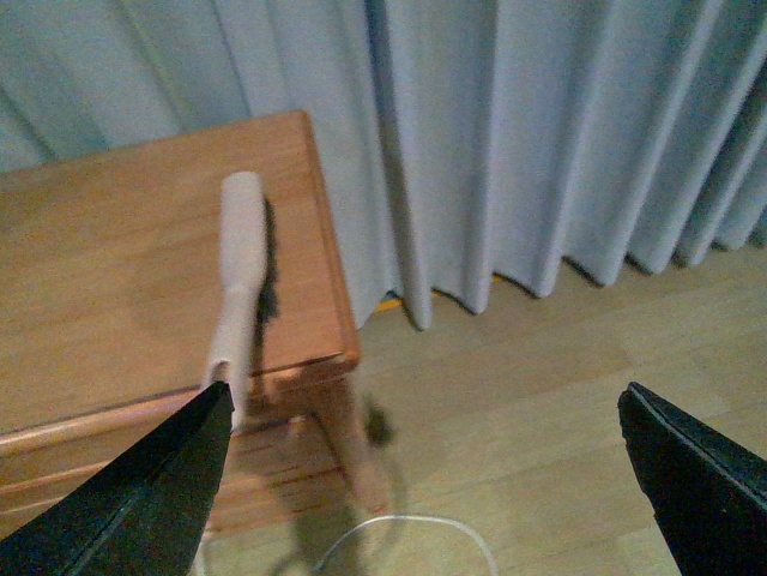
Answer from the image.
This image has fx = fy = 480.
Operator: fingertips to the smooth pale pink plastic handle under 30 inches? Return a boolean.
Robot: True
